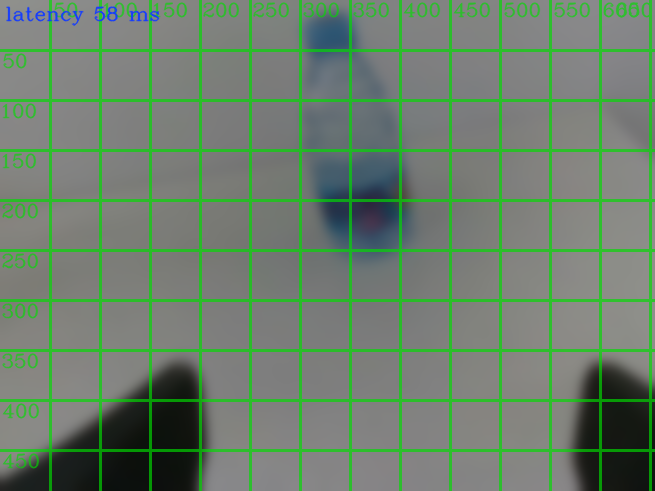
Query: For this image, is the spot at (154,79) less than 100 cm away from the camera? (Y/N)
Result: Y
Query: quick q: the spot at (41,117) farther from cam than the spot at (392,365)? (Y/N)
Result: Y
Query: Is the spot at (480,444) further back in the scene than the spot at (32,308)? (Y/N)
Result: N
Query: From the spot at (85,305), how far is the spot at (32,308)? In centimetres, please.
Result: around 4.6 cm
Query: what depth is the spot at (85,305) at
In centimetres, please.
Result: around 48.4 cm
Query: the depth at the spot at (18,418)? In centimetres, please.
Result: around 38.8 cm
